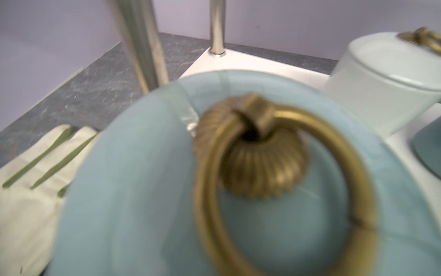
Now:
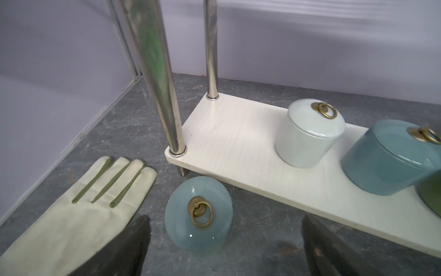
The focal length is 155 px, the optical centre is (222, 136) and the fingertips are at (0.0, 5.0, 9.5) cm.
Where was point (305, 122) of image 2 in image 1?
[387, 62]
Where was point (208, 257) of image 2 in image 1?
out of view
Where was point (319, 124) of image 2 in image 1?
[418, 64]
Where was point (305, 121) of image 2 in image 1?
[387, 61]
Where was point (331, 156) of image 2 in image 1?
[397, 135]
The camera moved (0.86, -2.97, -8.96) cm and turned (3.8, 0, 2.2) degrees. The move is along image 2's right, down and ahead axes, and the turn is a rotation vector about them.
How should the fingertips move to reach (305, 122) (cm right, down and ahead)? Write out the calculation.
In image 1: (387, 62)
Lens distortion: small
Corrected for the turn = (387, 62) rotated by (-3.8, 0, -2.2) degrees = (379, 68)
Shift in x = 379 − 305 = 74 px
Pixels from centre = 379 − 222 = 157 px
Depth = (focal length × move right − pixels from centre × move ahead) ÷ shift = (155 × 0.86 − 157 × (-8.96)) ÷ 74 = (133.3 − (-1406.72)) ÷ 74 = 1540.02 ÷ 74 = 20.8 cm
Right of the camera ≈ 11.1 cm
Down from the camera ≈ -1.7 cm
Offset = (right, down, depth) − fingertips = (11.1, -1.7, 20.8) − (0.0, 5.0, 9.5) = (11.1, -6.7, 11.3) cm
Is that point where the fingertips would close? no
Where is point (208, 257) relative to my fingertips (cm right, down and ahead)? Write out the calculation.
In image 1: out of view, so can't triangulate
Depth by eye ≈ 22.5 cm
Right of the camera ≈ -2.1 cm
Down from the camera ≈ 16.6 cm
Offset = (right, down, depth) − fingertips = (-2.1, 16.6, 22.5) − (0.0, 5.0, 9.5) = (-2.1, 11.6, 13.0) cm
Is that point where the fingertips would close? no
